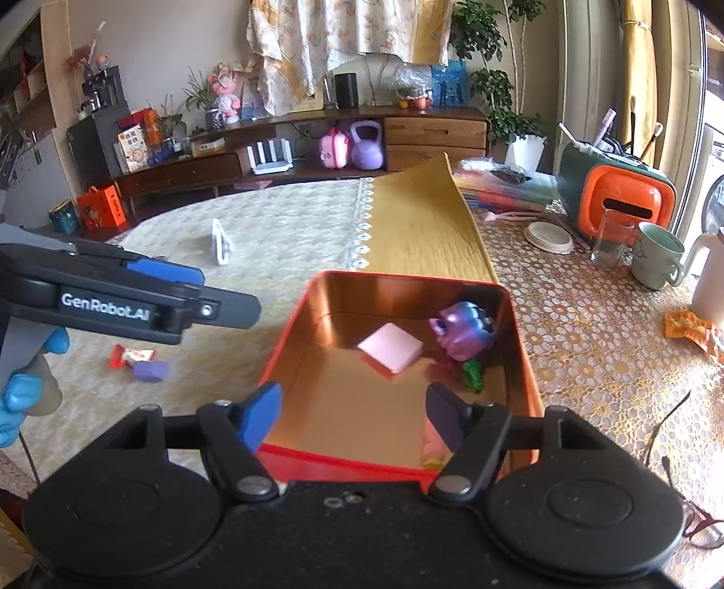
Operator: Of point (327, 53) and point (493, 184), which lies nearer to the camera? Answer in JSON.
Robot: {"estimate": "point (493, 184)"}
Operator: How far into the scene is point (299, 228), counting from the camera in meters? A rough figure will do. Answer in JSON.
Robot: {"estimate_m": 0.53}
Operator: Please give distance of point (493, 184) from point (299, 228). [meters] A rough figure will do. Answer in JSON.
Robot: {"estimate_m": 0.33}
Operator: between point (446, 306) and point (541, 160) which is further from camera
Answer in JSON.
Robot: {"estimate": "point (541, 160)"}
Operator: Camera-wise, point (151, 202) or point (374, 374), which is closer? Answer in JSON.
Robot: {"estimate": "point (374, 374)"}
